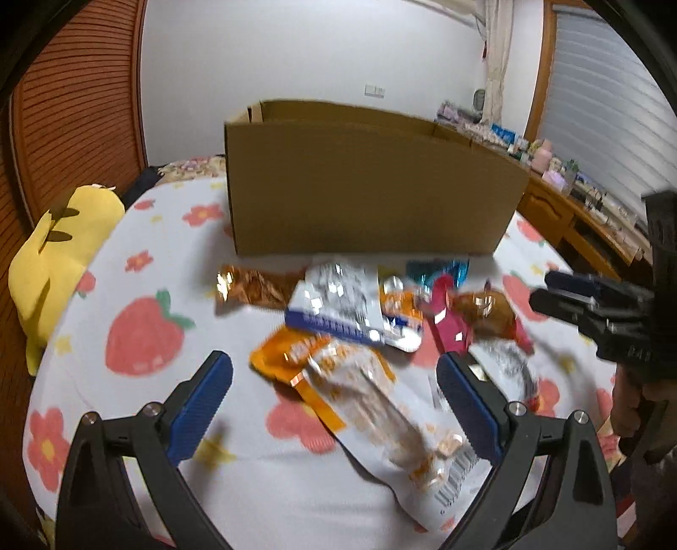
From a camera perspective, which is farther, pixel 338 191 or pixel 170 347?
pixel 338 191

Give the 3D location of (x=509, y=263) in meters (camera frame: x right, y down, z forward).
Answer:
(0.226, -0.023, 0.285)

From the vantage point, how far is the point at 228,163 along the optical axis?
16.5 centimetres

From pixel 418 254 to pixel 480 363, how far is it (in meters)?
0.141

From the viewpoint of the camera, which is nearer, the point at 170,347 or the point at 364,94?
the point at 170,347

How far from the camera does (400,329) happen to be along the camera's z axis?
0.578 ft

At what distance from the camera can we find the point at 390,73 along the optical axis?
61.54 inches

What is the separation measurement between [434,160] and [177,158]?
222.2 centimetres

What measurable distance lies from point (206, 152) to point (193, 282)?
6.773ft

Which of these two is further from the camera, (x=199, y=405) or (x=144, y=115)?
(x=144, y=115)

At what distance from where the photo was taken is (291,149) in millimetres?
167

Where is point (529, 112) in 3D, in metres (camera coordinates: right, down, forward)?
(1.457, -1.268, 1.223)

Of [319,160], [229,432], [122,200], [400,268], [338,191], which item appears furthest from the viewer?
[122,200]

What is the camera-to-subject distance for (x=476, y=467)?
0.110 metres

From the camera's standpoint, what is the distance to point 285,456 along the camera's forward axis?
11.3cm

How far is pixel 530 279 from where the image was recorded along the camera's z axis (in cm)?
26.6

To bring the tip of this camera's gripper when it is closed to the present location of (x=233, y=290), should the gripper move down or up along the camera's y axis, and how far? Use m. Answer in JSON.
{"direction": "up", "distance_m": 0.028}

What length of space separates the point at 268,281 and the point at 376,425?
0.126 metres

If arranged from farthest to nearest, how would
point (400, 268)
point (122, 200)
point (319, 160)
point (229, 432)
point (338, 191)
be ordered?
point (122, 200)
point (400, 268)
point (338, 191)
point (319, 160)
point (229, 432)

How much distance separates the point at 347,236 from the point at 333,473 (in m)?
0.189

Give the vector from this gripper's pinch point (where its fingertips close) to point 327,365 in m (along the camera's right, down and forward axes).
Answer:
(-0.005, 0.013, 0.011)

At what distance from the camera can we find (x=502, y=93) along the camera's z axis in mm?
1366

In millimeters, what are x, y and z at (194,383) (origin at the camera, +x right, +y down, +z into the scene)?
(-52, 37, 79)

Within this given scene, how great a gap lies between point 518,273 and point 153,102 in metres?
2.355

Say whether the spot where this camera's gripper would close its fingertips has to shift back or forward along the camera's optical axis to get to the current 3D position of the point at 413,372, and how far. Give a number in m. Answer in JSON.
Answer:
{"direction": "forward", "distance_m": 0.032}

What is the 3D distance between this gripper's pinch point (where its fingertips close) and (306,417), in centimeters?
4.6

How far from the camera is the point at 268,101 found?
31.0cm
